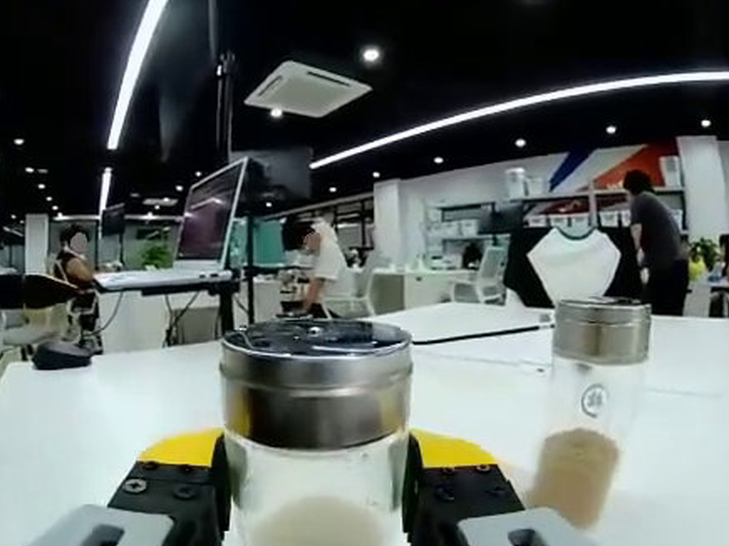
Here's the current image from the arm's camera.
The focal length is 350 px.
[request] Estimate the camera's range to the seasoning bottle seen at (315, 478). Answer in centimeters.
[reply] 7.4
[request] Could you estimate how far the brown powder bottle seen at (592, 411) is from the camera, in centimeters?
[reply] 13.0
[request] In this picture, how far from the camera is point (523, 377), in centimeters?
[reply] 38.9
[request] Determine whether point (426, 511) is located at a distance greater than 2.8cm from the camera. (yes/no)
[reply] yes
